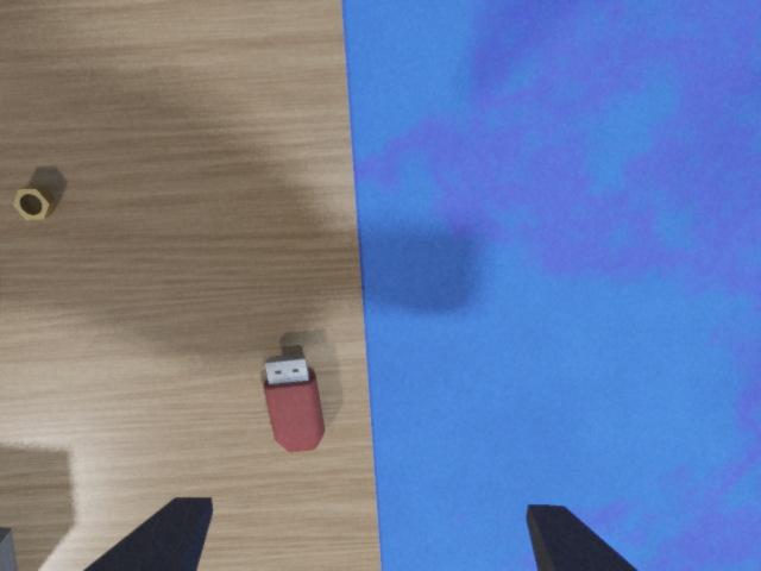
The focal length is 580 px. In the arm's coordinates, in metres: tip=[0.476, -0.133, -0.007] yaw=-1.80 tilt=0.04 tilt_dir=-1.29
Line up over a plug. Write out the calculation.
Plug: pixel (294, 402)
Where the gripper would land: (366, 350)
Gap right in the image ≈ -0.025 m
Gap up in the image ≈ -0.015 m
Image right, in the arm's axes = (cos(yaw), sin(yaw)) = (cos(-1.80), sin(-1.80)) = (-0.227, -0.974)
Image up, in the arm's axes = (-sin(yaw), cos(yaw)) = (0.974, -0.227)
Move = gap right × image right + gap up × image up = -0.025 × (-0.227, -0.974) + (-0.015) × (0.974, -0.227) = (-0.009, 0.028) m
Goal = tip + move = (0.476, -0.133) + (-0.009, 0.028) = (0.467, -0.105) m
Distance to move = √((-0.009)² + 0.028²) = 0.029 m
Lined up to begin with (within 0.02 m)? 0.029 ≥ 0.02, so no
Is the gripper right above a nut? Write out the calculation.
Nut: pixel (27, 208)
Where the gripper would land: (366, 350)
Gap right in the image ≈ -0.108 m
Gap up in the image ≈ 0.052 m
Image right, in the arm's axes = (cos(yaw), sin(yaw)) = (cos(-1.80), sin(-1.80)) = (-0.227, -0.974)
Image up, in the arm's axes = (-sin(yaw), cos(yaw)) = (0.974, -0.227)
Move = gap right × image right + gap up × image up = -0.108 × (-0.227, -0.974) + 0.052 × (0.974, -0.227) = (0.075, 0.093) m
Goal = tip + move = (0.476, -0.133) + (0.075, 0.093) = (0.551, -0.040) m
Distance to move = √(0.075² + 0.093²) = 0.119 m
Lined up (within 0.02 m)? 0.119 ≥ 0.02, so no
